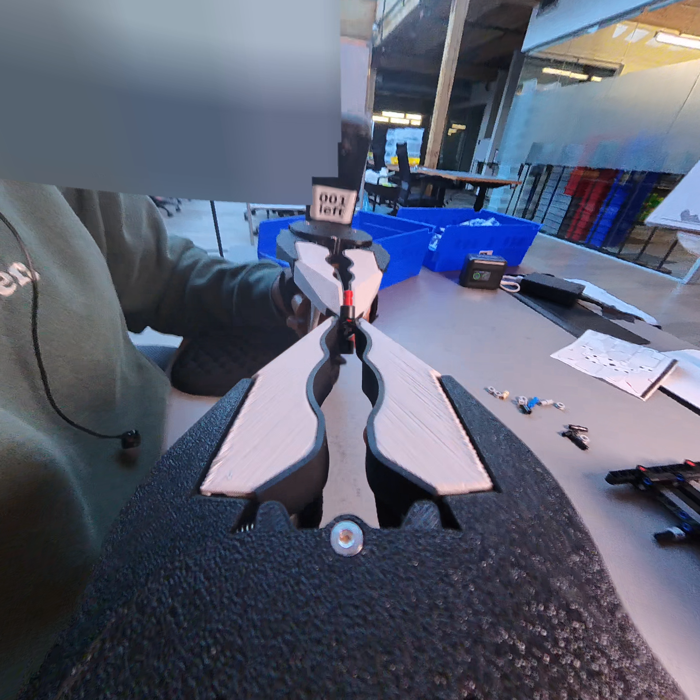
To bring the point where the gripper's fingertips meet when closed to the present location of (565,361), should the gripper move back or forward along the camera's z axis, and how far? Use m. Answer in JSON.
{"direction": "forward", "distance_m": 0.247}

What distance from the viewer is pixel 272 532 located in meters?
0.05

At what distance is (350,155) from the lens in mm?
231

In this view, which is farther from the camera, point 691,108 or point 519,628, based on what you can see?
point 691,108

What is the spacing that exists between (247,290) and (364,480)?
242 mm

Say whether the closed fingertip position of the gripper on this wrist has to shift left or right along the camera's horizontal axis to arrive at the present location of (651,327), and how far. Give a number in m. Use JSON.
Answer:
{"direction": "right", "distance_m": 0.520}

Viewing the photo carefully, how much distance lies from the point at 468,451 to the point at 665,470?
0.981 ft

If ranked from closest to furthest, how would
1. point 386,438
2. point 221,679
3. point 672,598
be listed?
point 221,679 < point 386,438 < point 672,598

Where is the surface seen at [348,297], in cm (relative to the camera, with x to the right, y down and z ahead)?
(-0.1, -2.6, 14.5)

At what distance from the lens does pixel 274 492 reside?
0.06m

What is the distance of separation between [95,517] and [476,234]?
28.84 inches

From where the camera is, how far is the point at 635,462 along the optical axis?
0.873ft

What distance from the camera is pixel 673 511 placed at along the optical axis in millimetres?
223

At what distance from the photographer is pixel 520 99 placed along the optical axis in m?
4.83

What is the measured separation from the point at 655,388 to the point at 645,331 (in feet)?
0.68

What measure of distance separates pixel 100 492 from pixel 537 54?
6.99 metres

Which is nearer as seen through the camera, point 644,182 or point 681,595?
point 681,595

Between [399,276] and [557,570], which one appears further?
[399,276]

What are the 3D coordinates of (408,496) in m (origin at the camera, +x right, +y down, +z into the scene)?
(0.014, 0.034, 0.068)

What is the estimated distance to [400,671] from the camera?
3.8 centimetres

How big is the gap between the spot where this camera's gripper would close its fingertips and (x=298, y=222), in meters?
0.15

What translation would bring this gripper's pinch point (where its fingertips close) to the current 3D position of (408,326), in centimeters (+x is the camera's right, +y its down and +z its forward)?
(9.0, -2.2, 30.3)

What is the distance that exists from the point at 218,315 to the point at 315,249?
198mm

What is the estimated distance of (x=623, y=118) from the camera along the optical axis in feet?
11.49

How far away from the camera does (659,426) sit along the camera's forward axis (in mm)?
307

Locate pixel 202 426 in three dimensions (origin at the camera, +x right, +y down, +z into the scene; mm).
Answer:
(-39, 20, 78)

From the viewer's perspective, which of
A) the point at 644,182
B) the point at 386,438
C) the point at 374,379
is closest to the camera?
the point at 386,438
